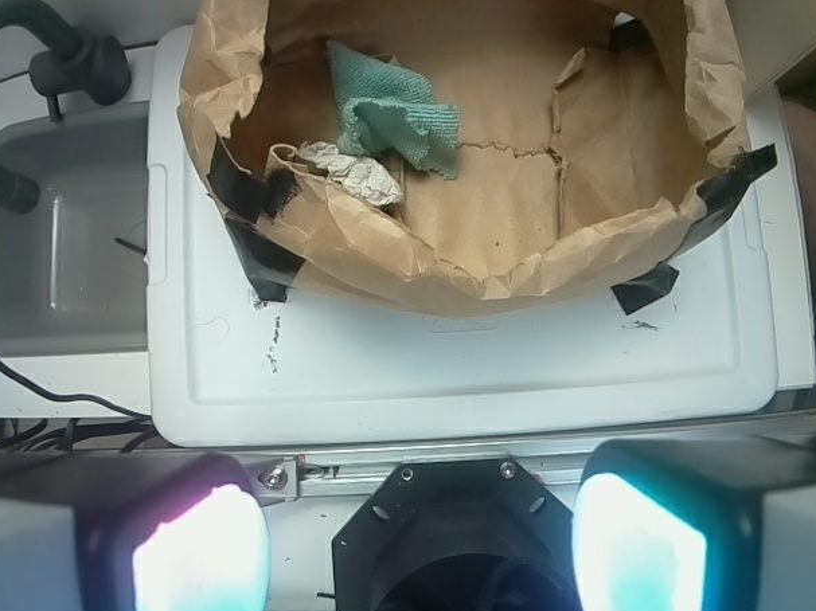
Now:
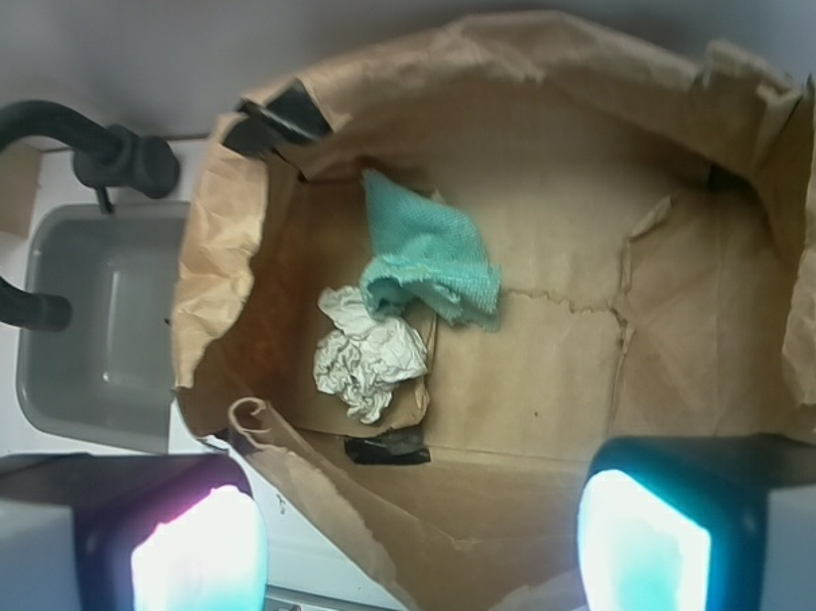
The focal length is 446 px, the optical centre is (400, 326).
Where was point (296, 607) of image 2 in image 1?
[300, 455]
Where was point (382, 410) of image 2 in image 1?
hidden
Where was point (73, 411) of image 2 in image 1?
[28, 333]
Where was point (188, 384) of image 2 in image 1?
[227, 134]
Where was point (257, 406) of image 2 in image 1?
[291, 151]
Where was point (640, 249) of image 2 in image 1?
[564, 97]
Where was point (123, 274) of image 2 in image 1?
[65, 199]
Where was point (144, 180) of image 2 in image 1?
[102, 75]
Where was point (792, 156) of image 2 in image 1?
out of view
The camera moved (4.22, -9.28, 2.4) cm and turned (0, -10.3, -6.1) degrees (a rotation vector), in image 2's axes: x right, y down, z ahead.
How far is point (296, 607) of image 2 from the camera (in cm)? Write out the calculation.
Match in image 1: (300, 455)
Lens distortion: too large to triangulate
Depth ≈ 26.2 cm
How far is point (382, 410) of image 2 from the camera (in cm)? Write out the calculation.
Match in image 1: hidden, so can't triangulate
Depth ≈ 23.2 cm
